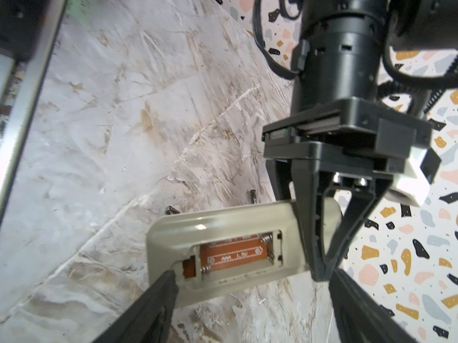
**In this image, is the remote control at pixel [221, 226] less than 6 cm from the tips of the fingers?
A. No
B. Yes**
B.

